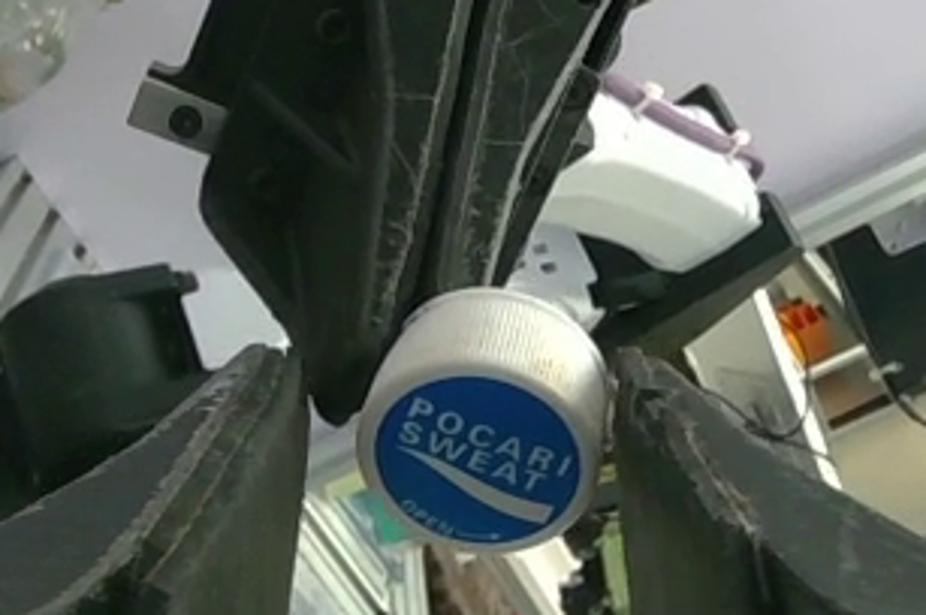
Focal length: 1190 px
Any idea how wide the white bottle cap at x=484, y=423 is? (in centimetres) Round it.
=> 3
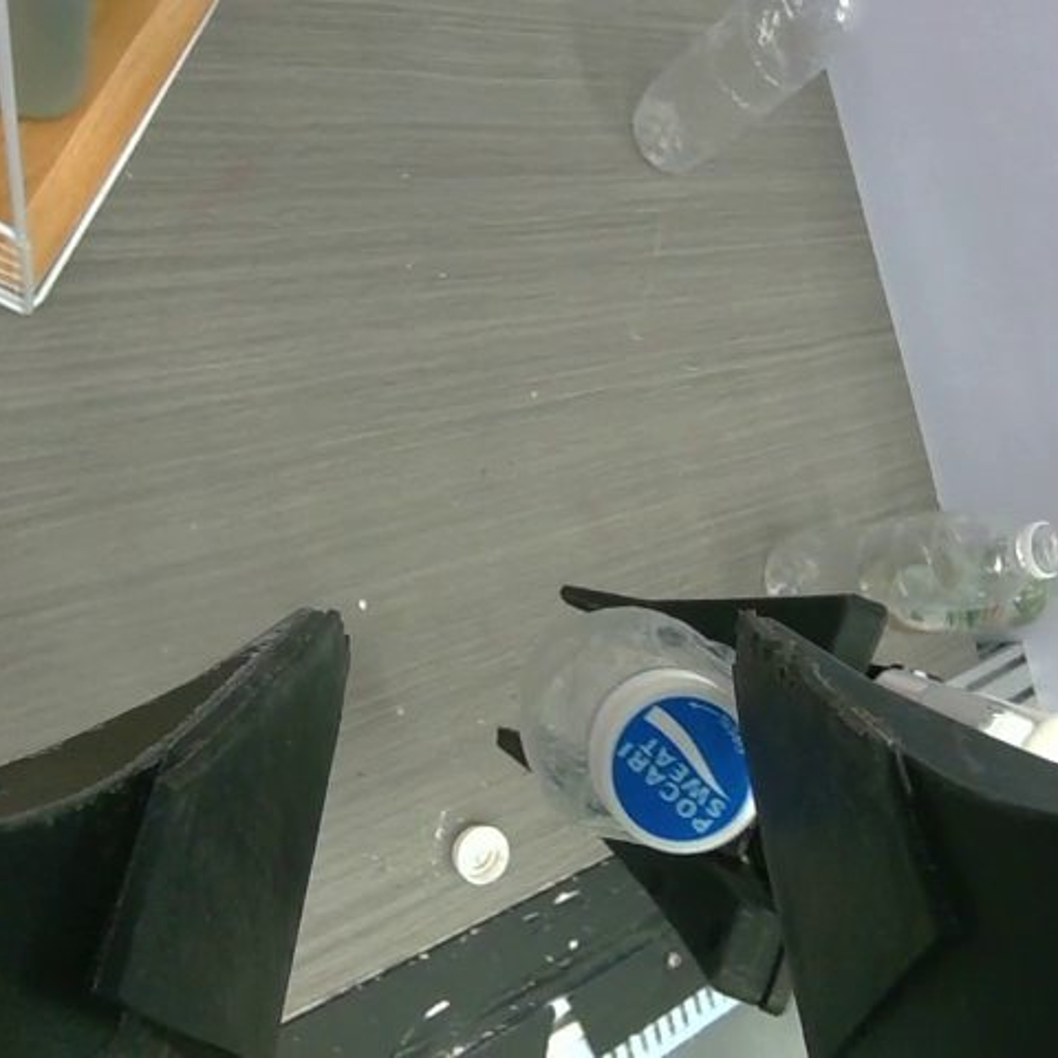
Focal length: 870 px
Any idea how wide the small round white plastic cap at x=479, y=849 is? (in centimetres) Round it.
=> 3
